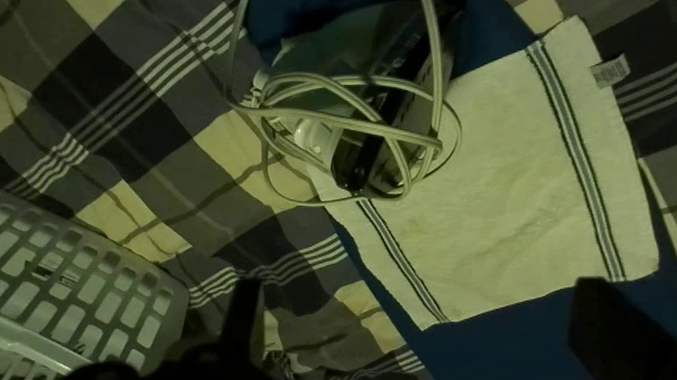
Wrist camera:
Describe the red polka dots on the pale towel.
The pale towel has no red polka dots; it has dark stripes running near its edges.
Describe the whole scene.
A plaid fabric in dark, grey and pale yellowish tones covers the surface, with a blue cloth and a pale striped towel on top. An appliance wrapped in loops of a light cord sits near the top, and part of a light plastic basket with slots is at the lower left. Dark gripper fingers show at the bottom edge.
How far from the camera would you say point (556, 174) is?
590 mm
What distance is point (161, 201) from the camera at?
775 mm
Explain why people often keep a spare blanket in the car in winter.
It helps them stay warm if the car breaks down or gets stuck in the cold.
Compute the depth of point (180, 310) in camera coordinates.
871 mm
What distance separates the iron seen at (380, 95) from the camera?
359 mm
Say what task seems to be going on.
Possibly ironing or handling laundry.
